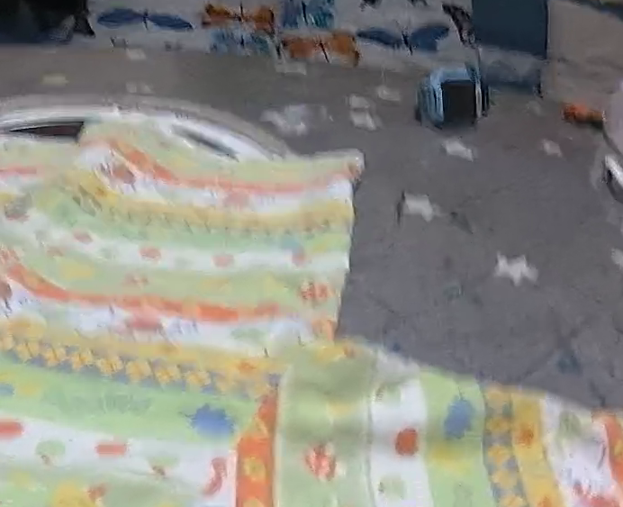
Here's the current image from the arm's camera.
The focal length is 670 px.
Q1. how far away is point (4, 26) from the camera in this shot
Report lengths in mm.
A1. Approximately 1546 millimetres.

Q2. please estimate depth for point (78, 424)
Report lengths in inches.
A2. Approximately 7.4 inches.

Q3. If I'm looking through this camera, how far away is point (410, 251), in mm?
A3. Approximately 324 millimetres.

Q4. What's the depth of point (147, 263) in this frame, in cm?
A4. Approximately 28.9 centimetres.

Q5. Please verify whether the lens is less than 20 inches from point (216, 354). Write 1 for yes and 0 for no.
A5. 1

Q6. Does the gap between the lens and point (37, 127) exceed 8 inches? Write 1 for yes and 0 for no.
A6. 1

